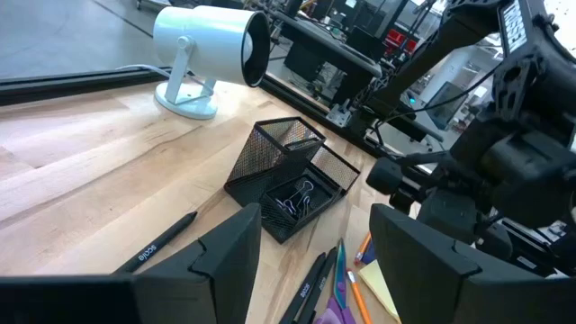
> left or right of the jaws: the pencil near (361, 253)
Right, judging by the image.
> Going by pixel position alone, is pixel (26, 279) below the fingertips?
Yes.
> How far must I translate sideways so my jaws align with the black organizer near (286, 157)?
1.6 cm to the left or so.
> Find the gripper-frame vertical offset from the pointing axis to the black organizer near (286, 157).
Go 5.4 cm down.
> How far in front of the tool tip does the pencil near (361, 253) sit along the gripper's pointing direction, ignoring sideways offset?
22.4 cm along the approach axis.
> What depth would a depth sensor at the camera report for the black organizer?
That's 34.3 cm.
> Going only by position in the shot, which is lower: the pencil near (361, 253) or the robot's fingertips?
In the shot, the pencil near (361, 253) appears lower than the robot's fingertips.
